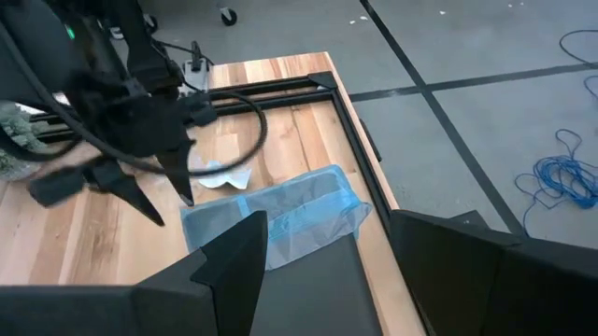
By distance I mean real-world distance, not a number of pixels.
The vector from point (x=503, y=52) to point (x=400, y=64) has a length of 0.8 meters.
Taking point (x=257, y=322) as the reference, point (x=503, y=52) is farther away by 1.8 meters.
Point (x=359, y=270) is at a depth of 0.5 meters.
